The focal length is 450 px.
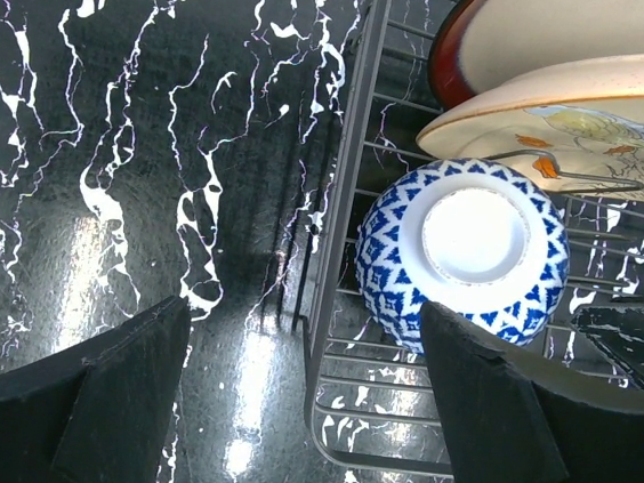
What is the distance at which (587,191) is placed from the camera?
0.982 ft

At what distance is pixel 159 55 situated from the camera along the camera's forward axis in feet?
0.843

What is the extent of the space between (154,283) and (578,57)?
0.266m

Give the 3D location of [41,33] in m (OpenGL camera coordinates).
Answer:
(-0.153, 0.113, -0.240)

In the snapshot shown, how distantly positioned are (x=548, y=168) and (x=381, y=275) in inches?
5.90

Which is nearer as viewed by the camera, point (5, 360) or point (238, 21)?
point (5, 360)

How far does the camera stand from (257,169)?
27.4cm

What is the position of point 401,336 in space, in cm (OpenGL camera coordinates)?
(4.2, -5.1, -23.7)

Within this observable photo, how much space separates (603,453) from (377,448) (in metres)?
0.264

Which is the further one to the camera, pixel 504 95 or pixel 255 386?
pixel 255 386

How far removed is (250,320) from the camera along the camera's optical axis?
27.4 cm

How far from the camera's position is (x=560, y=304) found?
338 millimetres

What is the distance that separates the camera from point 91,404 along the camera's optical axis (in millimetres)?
83

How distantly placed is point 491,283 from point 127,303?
19.7 centimetres

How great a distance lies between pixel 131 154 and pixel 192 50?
2.79 inches

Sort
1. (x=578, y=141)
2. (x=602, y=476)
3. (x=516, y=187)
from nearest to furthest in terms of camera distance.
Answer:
(x=602, y=476) < (x=516, y=187) < (x=578, y=141)

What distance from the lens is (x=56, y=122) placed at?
0.797 ft

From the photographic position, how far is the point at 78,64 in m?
0.245

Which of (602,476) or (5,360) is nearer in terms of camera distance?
(602,476)

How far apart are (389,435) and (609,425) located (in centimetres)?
26.6

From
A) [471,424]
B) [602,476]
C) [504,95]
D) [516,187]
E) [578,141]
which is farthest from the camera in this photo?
[578,141]

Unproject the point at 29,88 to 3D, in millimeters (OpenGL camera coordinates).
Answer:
(-159, 83, -239)

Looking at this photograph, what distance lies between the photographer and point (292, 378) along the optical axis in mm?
282
